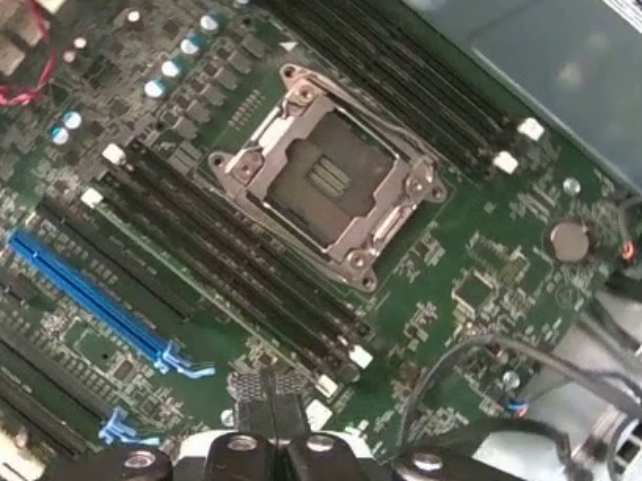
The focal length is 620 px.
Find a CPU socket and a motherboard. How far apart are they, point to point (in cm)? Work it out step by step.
CPU socket: at (335, 178), depth: about 30.4 cm
Motherboard: at (261, 175), depth: about 29.5 cm
Offset across the image: about 3.7 cm
Depth offset = 30.4 - 29.5 = 0.9 cm
Straight-line distance = sqrt(offset across the image^2 + depth offset^2) = sqrt(3.7^2 + 0.9^2) = 3.8 cm
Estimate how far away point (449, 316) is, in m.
0.31
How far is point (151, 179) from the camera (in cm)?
29.6
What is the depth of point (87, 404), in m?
0.29
